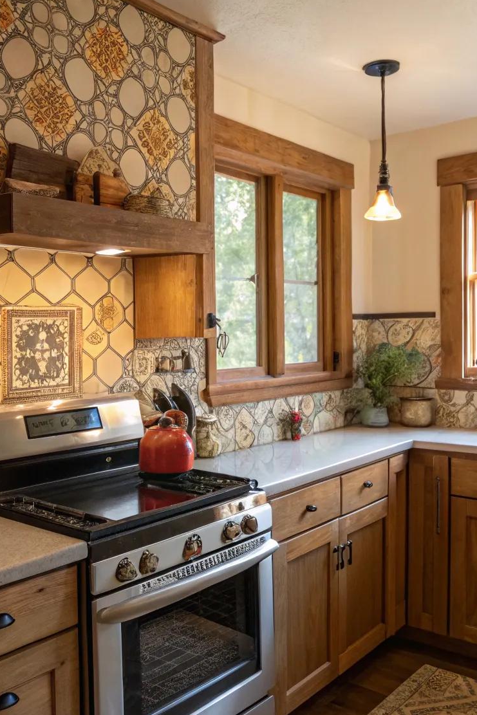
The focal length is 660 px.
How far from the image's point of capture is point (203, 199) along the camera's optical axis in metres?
2.42

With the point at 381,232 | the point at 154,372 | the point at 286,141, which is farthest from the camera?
the point at 381,232

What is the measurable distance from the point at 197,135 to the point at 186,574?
1.54 metres

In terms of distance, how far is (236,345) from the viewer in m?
2.98

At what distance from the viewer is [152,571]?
1.67 metres

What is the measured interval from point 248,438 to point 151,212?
1180 millimetres

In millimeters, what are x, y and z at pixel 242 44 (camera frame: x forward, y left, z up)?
(2509, -15, 1201)

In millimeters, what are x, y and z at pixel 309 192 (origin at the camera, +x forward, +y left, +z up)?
(3454, -378, 875)

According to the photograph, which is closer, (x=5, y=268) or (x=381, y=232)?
(x=5, y=268)

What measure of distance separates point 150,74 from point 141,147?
27 centimetres

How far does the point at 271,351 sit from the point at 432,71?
1.41 metres

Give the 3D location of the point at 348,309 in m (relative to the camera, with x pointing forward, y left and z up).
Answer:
(3.58, -0.60, 0.26)

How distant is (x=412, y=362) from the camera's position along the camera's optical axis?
137 inches

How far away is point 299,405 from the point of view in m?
3.20

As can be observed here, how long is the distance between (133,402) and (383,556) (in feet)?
4.38

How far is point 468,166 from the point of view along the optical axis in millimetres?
3342

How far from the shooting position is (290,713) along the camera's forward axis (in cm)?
240

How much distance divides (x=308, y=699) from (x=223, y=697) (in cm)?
62

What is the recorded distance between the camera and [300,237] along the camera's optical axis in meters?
3.41

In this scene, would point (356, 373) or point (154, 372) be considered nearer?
point (154, 372)

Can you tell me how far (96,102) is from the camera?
2.09 m

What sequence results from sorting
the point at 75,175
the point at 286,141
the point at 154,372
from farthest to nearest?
the point at 286,141, the point at 154,372, the point at 75,175

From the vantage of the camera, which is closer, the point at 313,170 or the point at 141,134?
the point at 141,134
